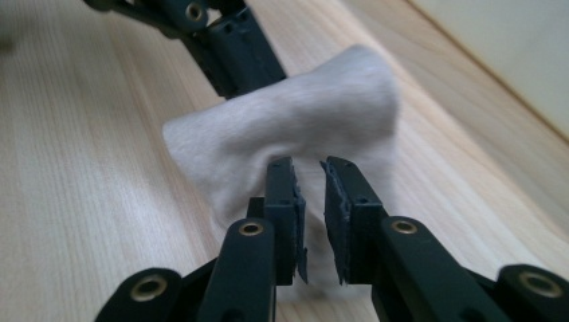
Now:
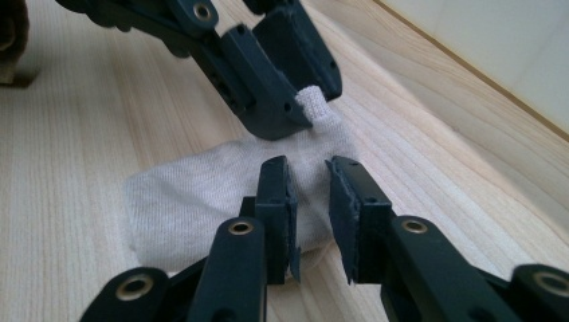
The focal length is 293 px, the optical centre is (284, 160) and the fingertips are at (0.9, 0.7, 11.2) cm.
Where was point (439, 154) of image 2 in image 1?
[435, 136]
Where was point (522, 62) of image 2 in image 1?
[514, 51]
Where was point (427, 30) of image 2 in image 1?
[427, 11]
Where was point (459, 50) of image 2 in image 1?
[456, 34]
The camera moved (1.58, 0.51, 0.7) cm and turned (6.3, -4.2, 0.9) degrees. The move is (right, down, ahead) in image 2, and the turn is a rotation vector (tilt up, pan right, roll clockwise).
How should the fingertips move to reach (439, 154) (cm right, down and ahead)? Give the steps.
In image 1: (435, 136)
Lens distortion: small
Without the rotation = (435, 136) rotated by (-6.3, 4.2, -0.9) degrees = (463, 165)
Disparity in x = 463 − 439 = 24 px
Pixels from centre = 463 − 284 = 179 px
Depth = (focal length × move right − pixels from centre × move ahead) / disparity = (293 × 1.58 − 179 × 0.7) / 24 = (462.94 − 125.3) / 24 = 337.64 / 24 = 14.1 cm
Right of the camera = (x − centre x) × depth / focal length = (439 − 284) × 14.1 / 293 = 7.5 cm
Down from the camera = (y − centre y) × depth / focal length = (154 − 160) × 14.1 / 293 = -0.3 cm
From the fingertips = (right, down, depth) − fingertips = (7.5, -0.3, 14.1) − (0.9, 0.7, 11.2) = (6.6, -1.0, 2.9) cm
Is that point where the fingertips would close? no
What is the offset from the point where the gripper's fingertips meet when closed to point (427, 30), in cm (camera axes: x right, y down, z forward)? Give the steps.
In image 1: (427, 11)
Lens distortion: small
Without the rotation = (427, 11) rotated by (-6.3, 4.2, -0.9) degrees = (445, 42)
Disparity in x = 445 − 427 = 18 px
Pixels from centre = 445 − 284 = 161 px
Depth = (focal length × move right − pixels from centre × move ahead) / disparity = (293 × 1.58 − 161 × 0.7) / 18 = (462.94 − 112.7) / 18 = 350.24 / 18 = 19.5 cm
Right of the camera ≈ 9.6 cm
Down from the camera ≈ -8.7 cm
From the fingertips = (right, down, depth) − fingertips = (9.6, -8.7, 19.5) − (0.9, 0.7, 11.2) = (8.7, -9.4, 8.3) cm
Is that point where the fingertips would close? no
